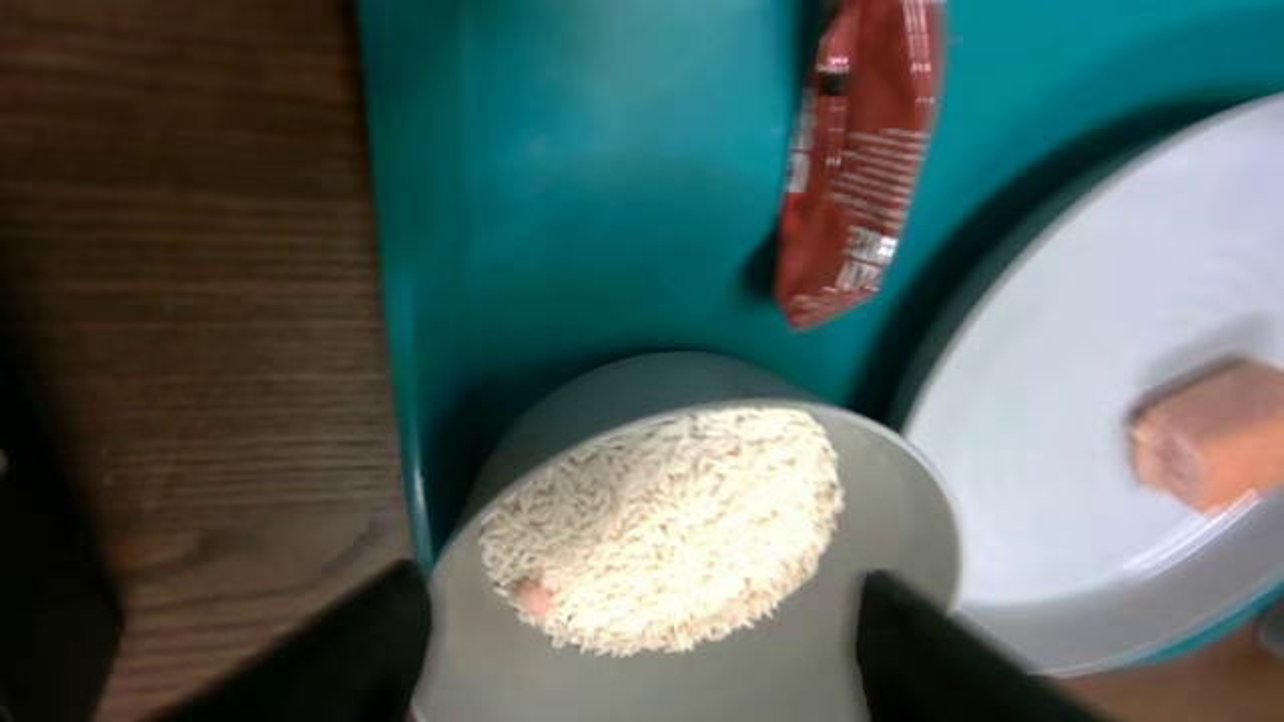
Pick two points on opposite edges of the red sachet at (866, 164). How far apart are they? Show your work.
Actual span ~ 2.7 cm
Endpoints: (790, 144), (916, 178)
Span in the image = sqrt((916 - 790)**2 + (178 - 144)**2) = 131 px
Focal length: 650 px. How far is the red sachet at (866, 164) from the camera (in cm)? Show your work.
Distance from the camera = focal length * actual span / span in the image = 650 * 2.7 / 131 = 13.4 cm
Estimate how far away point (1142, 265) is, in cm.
17.2
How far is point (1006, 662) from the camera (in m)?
0.07
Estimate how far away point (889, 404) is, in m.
0.18
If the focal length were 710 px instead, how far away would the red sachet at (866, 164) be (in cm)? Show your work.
Distance from the camera = focal length * actual span / span in the image = 710 * 2.7 / 131 = 14.6 cm
